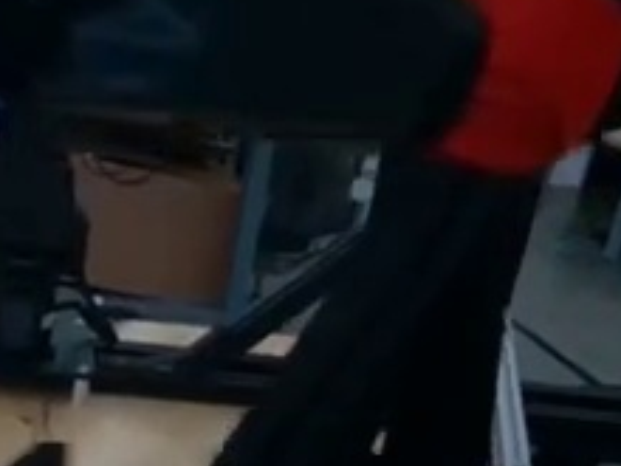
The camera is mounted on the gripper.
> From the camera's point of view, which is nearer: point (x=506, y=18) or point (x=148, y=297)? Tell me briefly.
Point (x=506, y=18) is the nearer one.
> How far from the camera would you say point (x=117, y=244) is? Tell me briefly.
It's 2494mm away.
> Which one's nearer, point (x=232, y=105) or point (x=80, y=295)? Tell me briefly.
Point (x=232, y=105) is closest.
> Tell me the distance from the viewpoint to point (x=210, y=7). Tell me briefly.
About 117mm.
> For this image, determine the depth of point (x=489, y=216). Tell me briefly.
Approximately 101mm.
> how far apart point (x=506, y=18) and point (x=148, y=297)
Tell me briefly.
About 2501mm.
